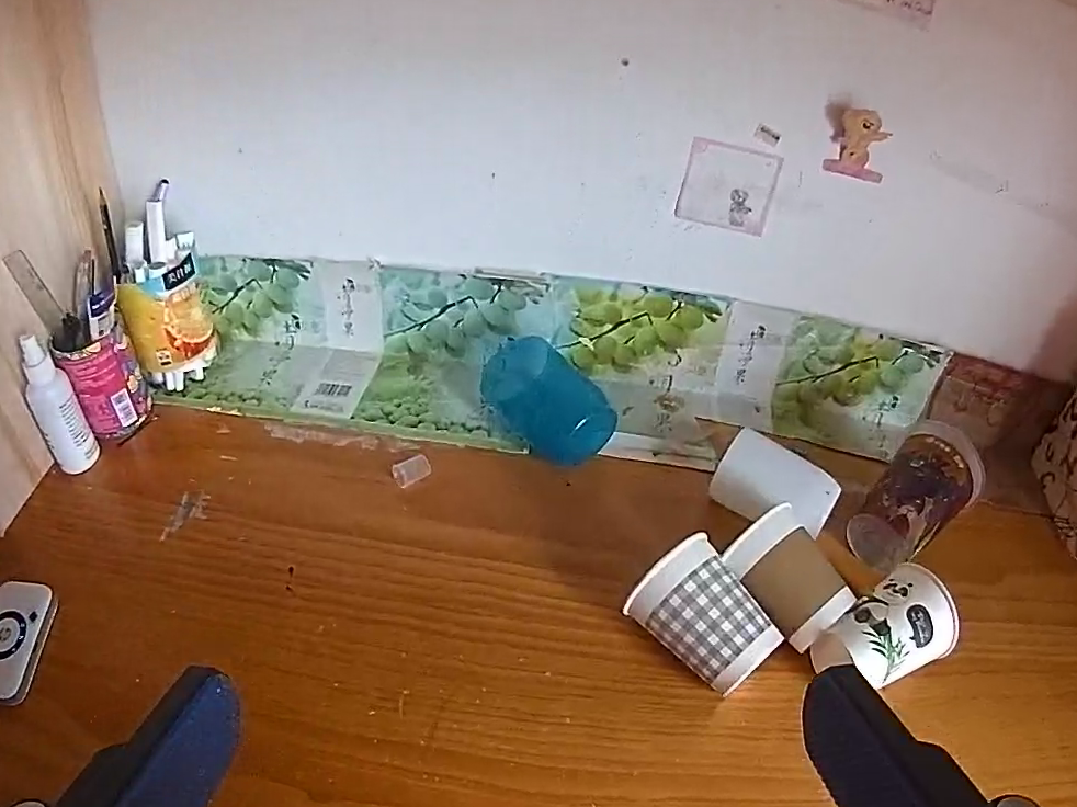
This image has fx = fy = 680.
Which piece, left or right, would the blue cup located at (534, 390) land in if the picture were sliced top to bottom at a point between the blue cup located at (534, 390) and the white cup located at (760, 474)?
Left
Would the test x < width / 2 evaluate to true for the white cup located at (760, 474)?
No
